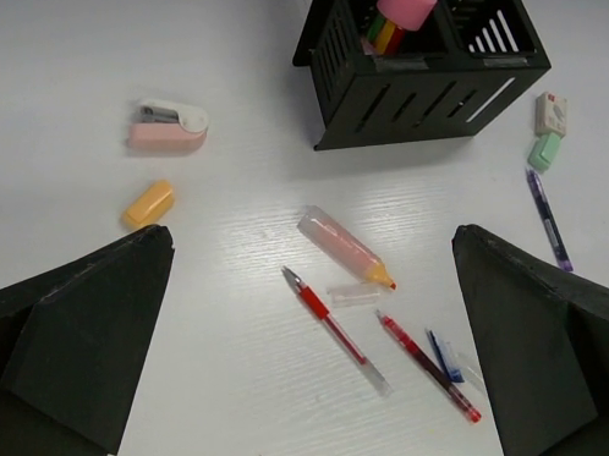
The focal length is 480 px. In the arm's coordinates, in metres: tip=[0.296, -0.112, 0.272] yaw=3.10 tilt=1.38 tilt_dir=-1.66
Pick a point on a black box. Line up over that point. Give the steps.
Black box: at (461, 70)
Where the gripper would land: (233, 351)
Error right in the picture ≈ 0.151 m
Error up in the picture ≈ 0.202 m
Picture right, in the arm's axes = (cos(yaw), sin(yaw)) = (cos(3.10), sin(3.10)) = (-0.999, 0.042)
Picture up, in the arm's axes = (-sin(yaw), cos(yaw)) = (-0.042, -0.999)
Move = error right · picture right + error up · picture up = 0.151 · (-0.999, 0.042) + 0.202 · (-0.042, -0.999) = (-0.159, -0.195) m
Goal = tip + move = (0.296, -0.112) + (-0.159, -0.195) = (0.137, -0.307) m
Distance to move = √((-0.159)² + (-0.195)²) = 0.252 m
Lined up before the move (within 0.02 m)? 0.252 ≥ 0.02, so no
